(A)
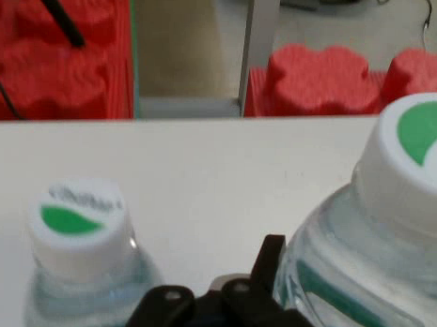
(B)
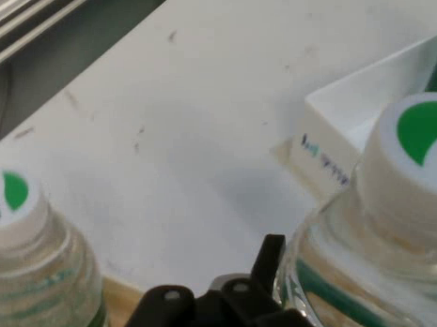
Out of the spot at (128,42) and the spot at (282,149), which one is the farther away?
The spot at (128,42).
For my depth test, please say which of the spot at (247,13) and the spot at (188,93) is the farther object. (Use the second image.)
The spot at (247,13).
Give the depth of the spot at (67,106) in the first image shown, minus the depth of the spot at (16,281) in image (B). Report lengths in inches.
13.6 in.
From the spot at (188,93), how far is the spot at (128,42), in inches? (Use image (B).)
3.9 in.
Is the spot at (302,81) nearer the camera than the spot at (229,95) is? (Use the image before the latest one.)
Yep.
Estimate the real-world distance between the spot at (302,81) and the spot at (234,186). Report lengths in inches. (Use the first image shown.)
9.2 in.
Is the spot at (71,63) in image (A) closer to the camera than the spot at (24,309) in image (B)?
Nope.
